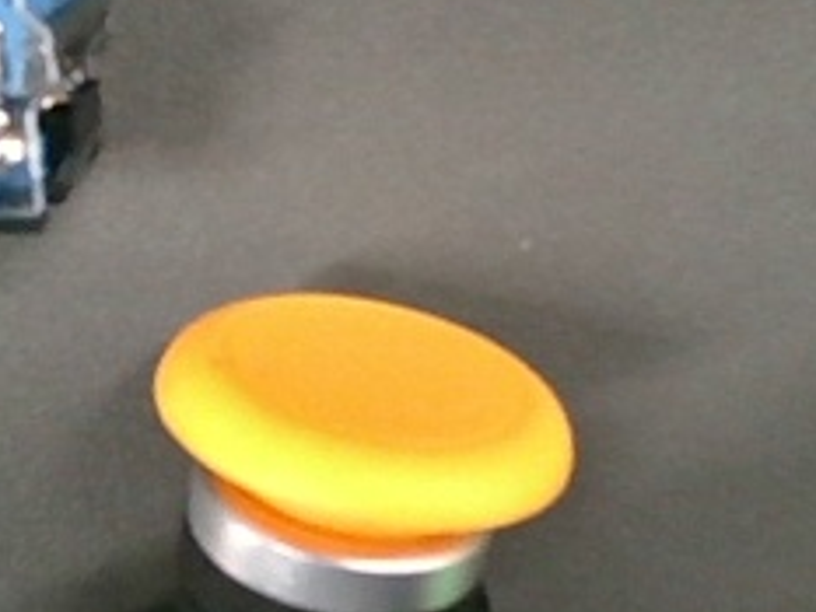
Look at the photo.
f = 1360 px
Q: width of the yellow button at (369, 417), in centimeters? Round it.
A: roughly 4 centimeters
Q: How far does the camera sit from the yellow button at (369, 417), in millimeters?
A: roughly 124 millimeters
